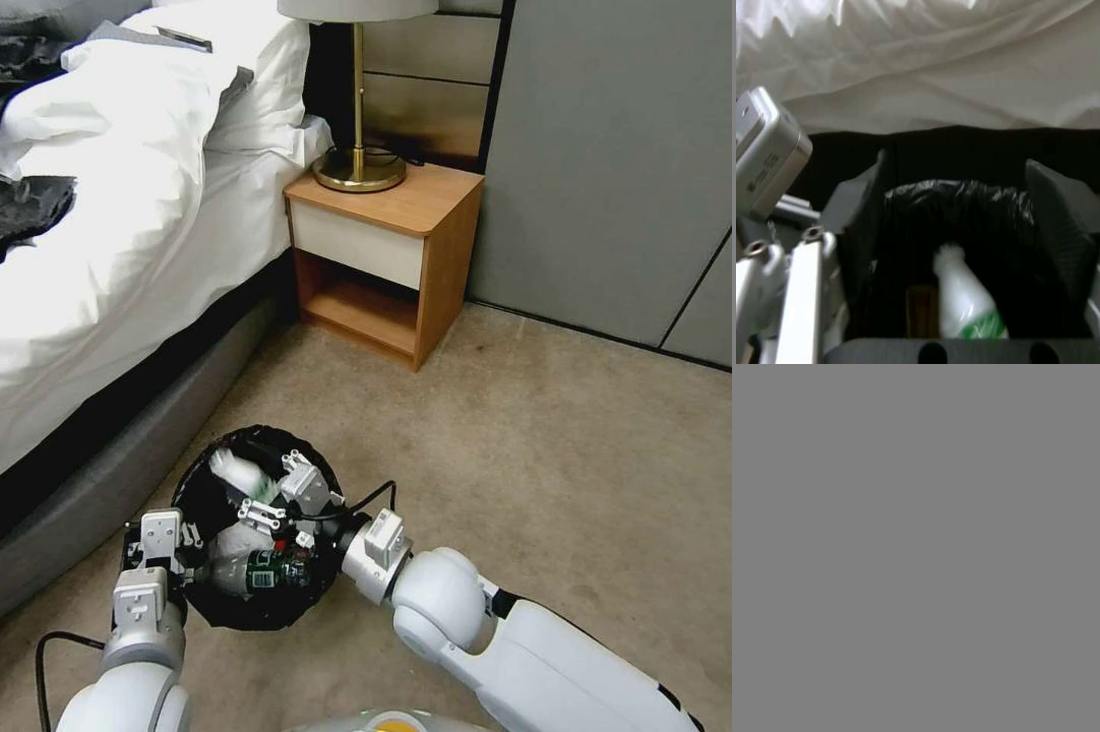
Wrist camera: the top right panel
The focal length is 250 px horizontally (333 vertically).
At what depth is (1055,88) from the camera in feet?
1.297

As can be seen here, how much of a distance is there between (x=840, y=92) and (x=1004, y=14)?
258mm

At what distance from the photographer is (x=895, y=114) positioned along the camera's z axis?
1.354ft

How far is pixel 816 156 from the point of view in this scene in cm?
47.2

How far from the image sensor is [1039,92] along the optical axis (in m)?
0.396

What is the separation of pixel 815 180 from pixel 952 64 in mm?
302

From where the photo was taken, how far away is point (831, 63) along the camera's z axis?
1.208 feet

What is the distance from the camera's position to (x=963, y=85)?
0.391 meters

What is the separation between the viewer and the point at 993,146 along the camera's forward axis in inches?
17.53

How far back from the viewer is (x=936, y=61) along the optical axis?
37.4 centimetres

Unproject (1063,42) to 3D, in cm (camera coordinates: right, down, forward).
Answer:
(23.4, -16.9, 37.3)

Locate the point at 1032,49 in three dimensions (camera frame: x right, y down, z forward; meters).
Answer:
(0.181, -0.157, 0.373)

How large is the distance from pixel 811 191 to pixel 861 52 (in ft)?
0.765

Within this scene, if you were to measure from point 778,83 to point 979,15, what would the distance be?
30.0 centimetres

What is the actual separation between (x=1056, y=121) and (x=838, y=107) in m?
0.365

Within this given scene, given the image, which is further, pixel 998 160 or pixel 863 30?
pixel 998 160

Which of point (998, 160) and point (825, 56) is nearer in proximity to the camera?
point (825, 56)

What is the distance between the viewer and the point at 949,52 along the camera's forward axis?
1.199ft

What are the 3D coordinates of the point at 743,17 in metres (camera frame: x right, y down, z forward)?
(-0.229, -0.163, 0.344)

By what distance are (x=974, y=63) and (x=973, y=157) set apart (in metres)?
0.132
